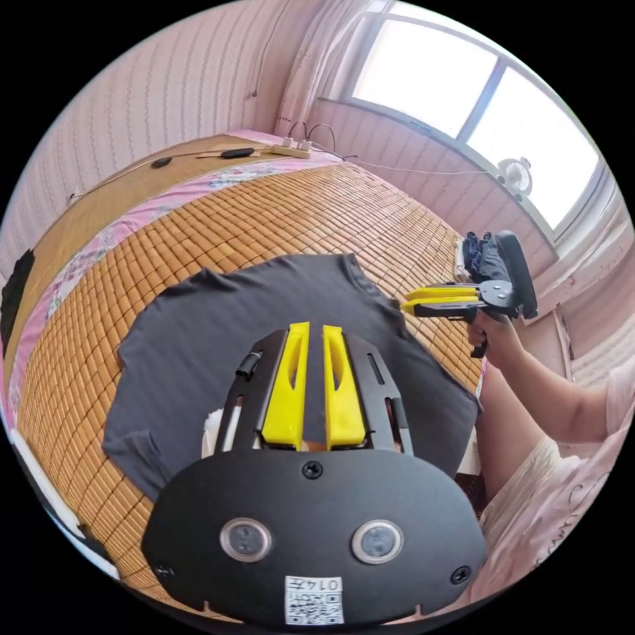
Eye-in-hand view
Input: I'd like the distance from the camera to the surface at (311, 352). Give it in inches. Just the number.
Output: 10.5
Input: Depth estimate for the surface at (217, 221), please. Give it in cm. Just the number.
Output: 35.4
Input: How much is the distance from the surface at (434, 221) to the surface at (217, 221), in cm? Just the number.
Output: 82.2
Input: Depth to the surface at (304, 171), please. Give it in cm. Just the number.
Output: 58.0
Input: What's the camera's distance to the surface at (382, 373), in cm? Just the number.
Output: 8.4
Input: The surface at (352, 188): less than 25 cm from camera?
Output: no
